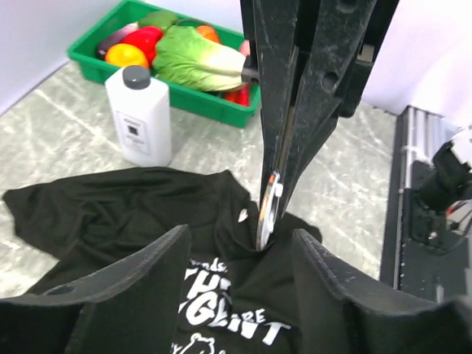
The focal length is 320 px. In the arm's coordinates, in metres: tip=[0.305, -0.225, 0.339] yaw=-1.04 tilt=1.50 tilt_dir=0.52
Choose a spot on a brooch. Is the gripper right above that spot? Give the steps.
Brooch: pixel (270, 207)
Going straight down, the gripper lands at: (213, 351)
Gap right in the image ≈ 0.016 m
Gap up in the image ≈ 0.019 m
Image right, in the arm's axes = (cos(yaw), sin(yaw)) = (cos(-1.04), sin(-1.04)) = (0.506, -0.862)
Image up, in the arm's axes = (-sin(yaw), cos(yaw)) = (0.862, 0.506)
Move = gap right × image right + gap up × image up = 0.016 × (0.506, -0.862) + 0.019 × (0.862, 0.506) = (0.024, -0.004) m
Target = tip + move = (0.305, -0.225) + (0.024, -0.004) = (0.329, -0.229) m
Length of the move = √(0.024² + (-0.004)²) = 0.024 m
Lined up (within 0.02 m)? 0.024 ≥ 0.02, so no
